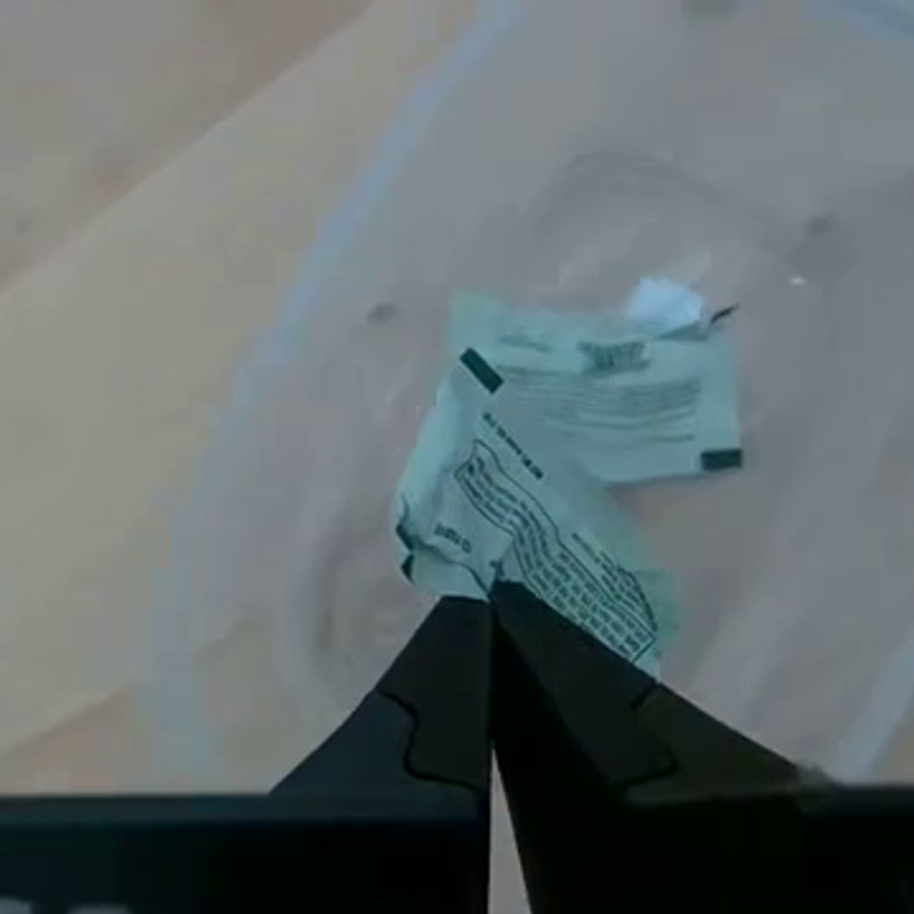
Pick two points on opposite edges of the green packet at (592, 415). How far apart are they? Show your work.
Physical size ≈ 2.9 cm
Edge pixels: (586, 471), (604, 317)
Size in pixels = √((604 − 586)² + (471 − 317)²) = 155 px
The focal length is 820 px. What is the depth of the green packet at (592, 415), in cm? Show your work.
Depth = focal length × physical size ÷ size in pixels = 820 × 2.9 ÷ 155 = 15.3 cm
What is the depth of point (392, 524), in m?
0.156
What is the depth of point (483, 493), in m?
0.151
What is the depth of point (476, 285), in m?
0.160
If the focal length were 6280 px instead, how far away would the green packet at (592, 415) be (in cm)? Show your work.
Depth = focal length × physical size ÷ size in pixels = 6280 × 2.9 ÷ 155 = 117.5 cm
